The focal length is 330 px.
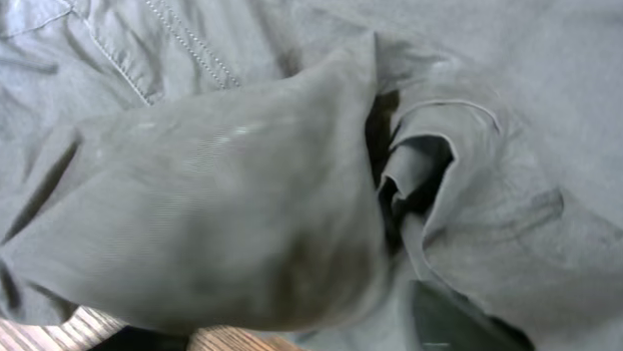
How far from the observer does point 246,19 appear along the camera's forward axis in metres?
0.187

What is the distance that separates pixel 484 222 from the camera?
5.24 inches

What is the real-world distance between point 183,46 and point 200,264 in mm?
145

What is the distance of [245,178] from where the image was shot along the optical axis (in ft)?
0.334

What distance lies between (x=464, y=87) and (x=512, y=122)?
0.092 feet

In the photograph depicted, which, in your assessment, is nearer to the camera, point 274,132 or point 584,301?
point 274,132

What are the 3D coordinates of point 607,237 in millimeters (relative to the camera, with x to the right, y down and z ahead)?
(119, 25, 132)

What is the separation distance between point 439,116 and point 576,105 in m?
0.081

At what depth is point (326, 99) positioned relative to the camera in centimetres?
11.5

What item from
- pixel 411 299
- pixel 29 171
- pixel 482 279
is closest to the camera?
pixel 411 299

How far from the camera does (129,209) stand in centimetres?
9.9

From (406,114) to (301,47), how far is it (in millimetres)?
75

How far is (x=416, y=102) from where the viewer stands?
0.481 feet

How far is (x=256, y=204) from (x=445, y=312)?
0.195 ft

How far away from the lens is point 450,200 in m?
0.125

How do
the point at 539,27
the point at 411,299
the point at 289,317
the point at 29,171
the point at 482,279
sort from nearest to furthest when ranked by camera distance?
the point at 411,299
the point at 289,317
the point at 482,279
the point at 539,27
the point at 29,171

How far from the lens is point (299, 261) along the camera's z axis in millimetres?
107

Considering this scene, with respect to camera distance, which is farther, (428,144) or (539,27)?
(539,27)

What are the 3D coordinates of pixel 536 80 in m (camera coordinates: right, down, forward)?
(0.112, -0.047, 0.162)

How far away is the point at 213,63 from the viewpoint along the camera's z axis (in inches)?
7.29

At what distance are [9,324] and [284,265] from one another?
0.609ft

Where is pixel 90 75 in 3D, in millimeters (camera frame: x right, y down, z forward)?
(-135, -61, 195)

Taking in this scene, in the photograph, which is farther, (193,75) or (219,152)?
(193,75)
